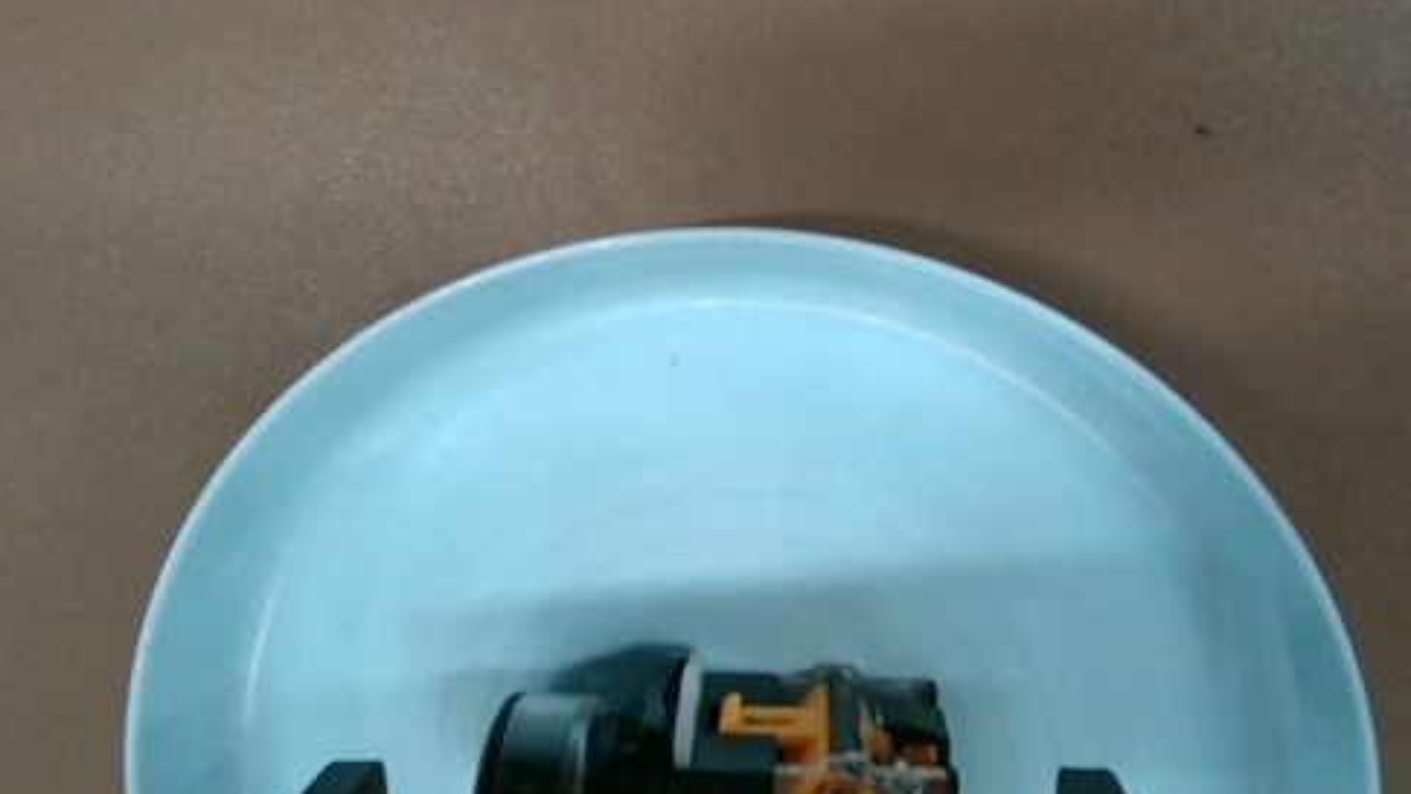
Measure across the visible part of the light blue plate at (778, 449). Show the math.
Real size ≈ 17.6 cm
Edge pixels: (138, 658), (1351, 658)
Size in pixels = 1351 − 138 = 1213 px
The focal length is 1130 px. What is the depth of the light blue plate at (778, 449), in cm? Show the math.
Depth = focal length × real size ÷ size in pixels = 1130 × 17.6 ÷ 1213 = 16.4 cm
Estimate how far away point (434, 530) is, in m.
0.173
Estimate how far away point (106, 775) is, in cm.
19.4
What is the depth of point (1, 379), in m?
0.178
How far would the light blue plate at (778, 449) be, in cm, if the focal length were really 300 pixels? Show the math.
Depth = focal length × real size ÷ size in pixels = 300 × 17.6 ÷ 1213 = 4.4 cm
